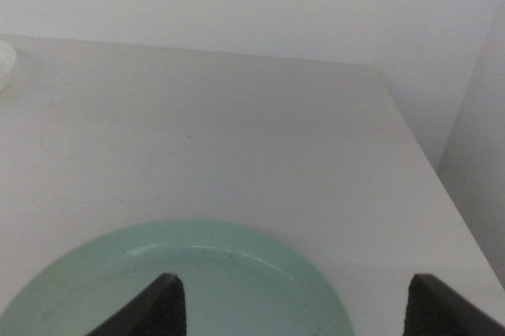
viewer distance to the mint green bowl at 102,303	262 millimetres
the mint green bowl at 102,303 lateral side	Left
